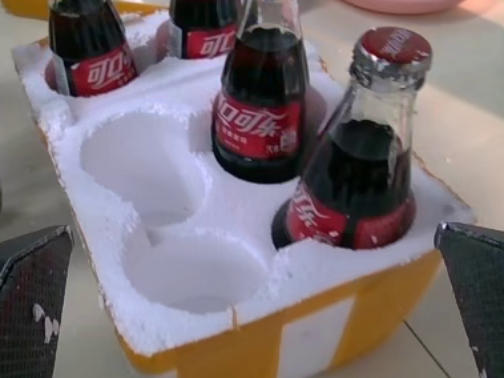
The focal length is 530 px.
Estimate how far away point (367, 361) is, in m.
0.303
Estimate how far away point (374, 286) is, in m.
0.233
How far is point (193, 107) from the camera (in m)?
0.321
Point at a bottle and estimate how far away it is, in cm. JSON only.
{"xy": [353, 198], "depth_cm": 22.8}
